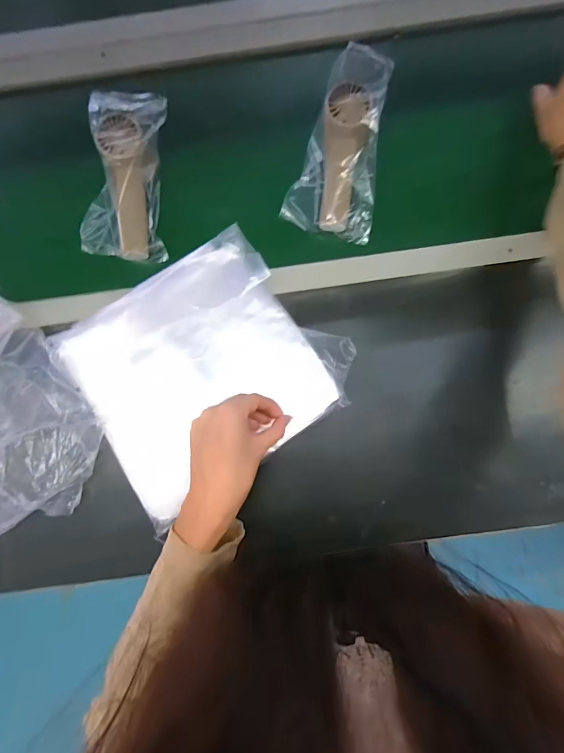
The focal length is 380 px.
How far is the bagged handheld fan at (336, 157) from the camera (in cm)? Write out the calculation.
Endpoints: (370, 46), (319, 233)
Actual size ≈ 22.9 cm
Apparent size = √((370 - 319)² + (233 - 46)²) = 194 px
Distance = focal length · actual size / apparent size = 380 · 22.9 / 194 = 44.9 cm
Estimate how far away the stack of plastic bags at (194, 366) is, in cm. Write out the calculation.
Endpoints: (126, 478), (350, 338)
Actual size ≈ 29.9 cm
Apparent size = √((350 - 126)² + (478 - 338)²) = 264 px
Distance = focal length · actual size / apparent size = 380 · 29.9 / 264 = 43.0 cm
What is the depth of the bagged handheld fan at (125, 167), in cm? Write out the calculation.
Endpoints: (126, 92), (126, 261)
Actual size ≈ 20.2 cm
Apparent size = 261 - 92 = 169 px
Distance = focal length · actual size / apparent size = 380 · 20.2 / 169 = 45.4 cm
